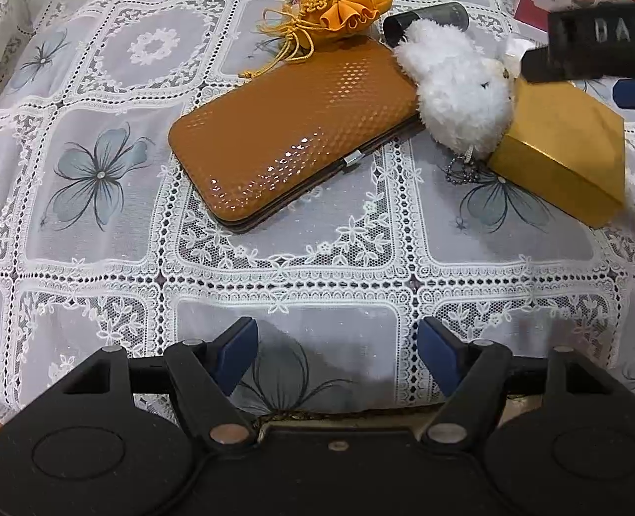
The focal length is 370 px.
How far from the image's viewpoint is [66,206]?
0.19 metres

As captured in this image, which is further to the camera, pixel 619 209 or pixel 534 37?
pixel 534 37

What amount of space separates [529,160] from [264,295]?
0.512 ft

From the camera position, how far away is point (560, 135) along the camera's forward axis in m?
0.17

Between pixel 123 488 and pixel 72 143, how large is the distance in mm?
235

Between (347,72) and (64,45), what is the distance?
26.6cm

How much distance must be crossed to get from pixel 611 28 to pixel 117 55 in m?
0.32

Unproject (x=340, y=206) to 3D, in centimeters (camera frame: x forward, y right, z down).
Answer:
(18.7, 1.2, -2.6)

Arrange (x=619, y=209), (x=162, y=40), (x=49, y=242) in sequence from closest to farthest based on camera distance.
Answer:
(x=619, y=209)
(x=49, y=242)
(x=162, y=40)

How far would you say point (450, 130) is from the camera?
168 mm

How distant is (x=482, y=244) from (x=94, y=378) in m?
0.17

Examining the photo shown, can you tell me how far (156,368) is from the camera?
0.302 feet

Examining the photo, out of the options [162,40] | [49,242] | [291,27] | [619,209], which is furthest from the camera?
[162,40]

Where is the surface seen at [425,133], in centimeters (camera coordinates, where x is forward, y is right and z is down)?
(20.5, 6.4, -7.4)

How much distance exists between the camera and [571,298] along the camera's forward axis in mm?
159

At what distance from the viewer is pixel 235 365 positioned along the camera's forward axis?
120mm

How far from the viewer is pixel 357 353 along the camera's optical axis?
0.16 metres

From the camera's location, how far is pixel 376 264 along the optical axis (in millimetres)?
172

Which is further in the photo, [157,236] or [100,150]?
[100,150]

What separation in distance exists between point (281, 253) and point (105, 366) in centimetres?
10.5

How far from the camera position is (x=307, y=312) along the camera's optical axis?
0.16 metres

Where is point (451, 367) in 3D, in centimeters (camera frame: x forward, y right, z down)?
(10.6, 4.1, 3.4)

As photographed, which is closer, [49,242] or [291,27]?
[49,242]
